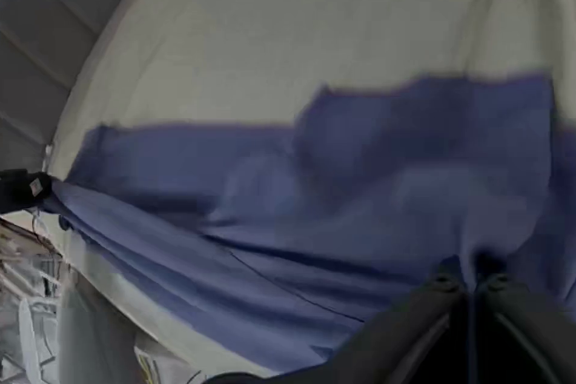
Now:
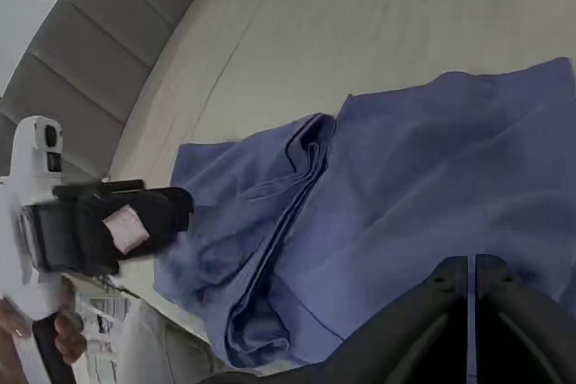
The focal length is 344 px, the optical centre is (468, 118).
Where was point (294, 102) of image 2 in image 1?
[199, 104]
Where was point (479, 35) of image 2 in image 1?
[348, 66]
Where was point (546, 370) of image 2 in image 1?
on the gripper
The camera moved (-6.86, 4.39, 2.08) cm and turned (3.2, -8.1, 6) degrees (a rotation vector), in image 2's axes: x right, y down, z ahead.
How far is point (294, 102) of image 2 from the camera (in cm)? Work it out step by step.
Same point in image 1: (199, 104)
Lens distortion: too large to triangulate
Depth ~ 30.0 cm
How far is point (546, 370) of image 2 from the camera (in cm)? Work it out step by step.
Same point in image 1: it moves with the camera, so can't triangulate
Depth ~ 5.9 cm
